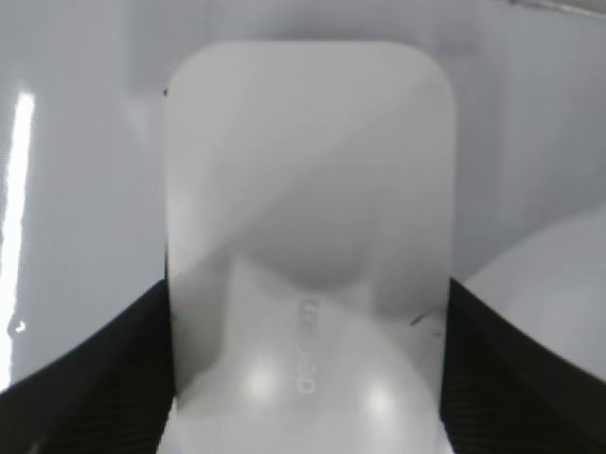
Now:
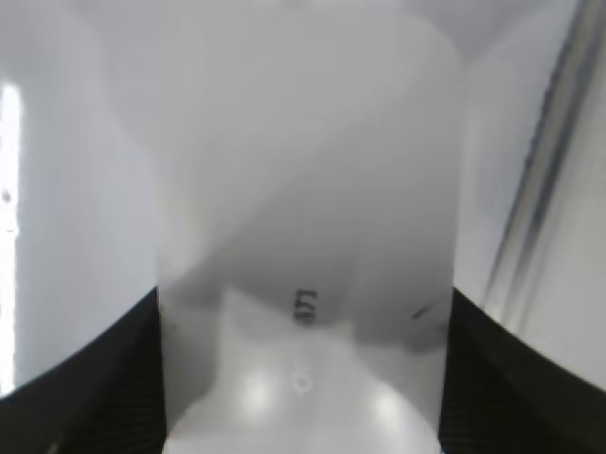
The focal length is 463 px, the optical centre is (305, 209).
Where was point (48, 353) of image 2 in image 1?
out of view
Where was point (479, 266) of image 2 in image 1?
out of view
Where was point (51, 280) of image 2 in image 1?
out of view
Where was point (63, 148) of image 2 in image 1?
hidden
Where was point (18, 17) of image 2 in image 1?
[110, 240]
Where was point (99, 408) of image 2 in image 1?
on the gripper
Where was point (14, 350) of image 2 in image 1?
out of view
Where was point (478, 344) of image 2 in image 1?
on the gripper
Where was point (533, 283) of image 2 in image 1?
out of view
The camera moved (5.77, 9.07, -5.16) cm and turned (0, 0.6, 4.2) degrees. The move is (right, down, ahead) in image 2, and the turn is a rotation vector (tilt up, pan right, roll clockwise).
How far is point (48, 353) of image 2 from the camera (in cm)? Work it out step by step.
Match in image 1: out of view, so can't triangulate
Estimated depth: about 22.9 cm
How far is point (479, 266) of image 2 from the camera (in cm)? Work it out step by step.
Match in image 1: out of view, so can't triangulate
Estimated depth: about 21.3 cm
